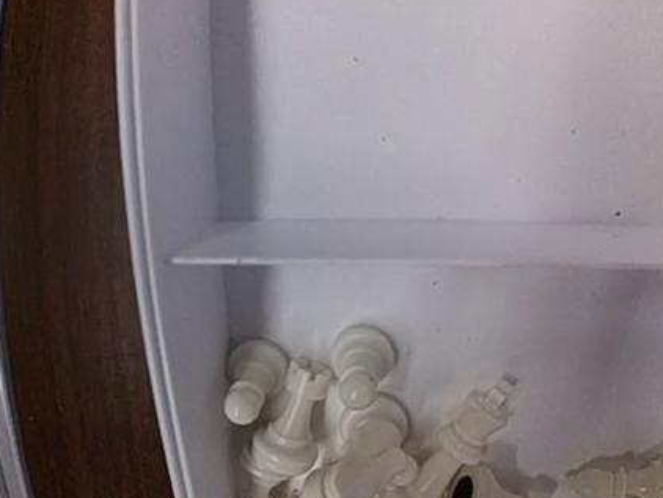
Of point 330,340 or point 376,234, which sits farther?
point 330,340

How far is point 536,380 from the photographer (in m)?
0.130

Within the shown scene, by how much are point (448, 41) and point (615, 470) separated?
12.7 centimetres

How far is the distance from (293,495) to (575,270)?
3.83 inches

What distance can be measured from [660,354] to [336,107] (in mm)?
107

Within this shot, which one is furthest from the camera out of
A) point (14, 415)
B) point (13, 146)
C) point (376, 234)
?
point (14, 415)

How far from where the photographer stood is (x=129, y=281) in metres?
0.138

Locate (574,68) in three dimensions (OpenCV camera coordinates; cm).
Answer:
(5.5, -4.2, 10.9)

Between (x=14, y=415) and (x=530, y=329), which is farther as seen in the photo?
(x=14, y=415)

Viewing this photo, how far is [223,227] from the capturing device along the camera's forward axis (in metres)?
0.121

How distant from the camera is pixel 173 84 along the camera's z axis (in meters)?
0.098

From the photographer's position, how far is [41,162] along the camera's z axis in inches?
5.19

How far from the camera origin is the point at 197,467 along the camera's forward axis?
10.9 centimetres

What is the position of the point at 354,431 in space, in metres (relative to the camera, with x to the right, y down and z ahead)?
(0.006, 0.047, 0.132)

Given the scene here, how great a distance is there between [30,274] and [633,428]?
182 millimetres

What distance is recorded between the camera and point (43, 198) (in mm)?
135

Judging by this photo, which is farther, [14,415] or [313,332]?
[14,415]

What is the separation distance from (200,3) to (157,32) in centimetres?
2.3

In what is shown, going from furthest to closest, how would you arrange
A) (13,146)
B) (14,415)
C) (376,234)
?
(14,415) → (13,146) → (376,234)

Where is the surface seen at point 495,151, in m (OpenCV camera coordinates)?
(0.037, -0.022, 0.116)

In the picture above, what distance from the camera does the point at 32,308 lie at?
14.4 cm

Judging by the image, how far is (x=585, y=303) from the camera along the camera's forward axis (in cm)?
12.3

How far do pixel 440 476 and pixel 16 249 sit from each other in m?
0.136
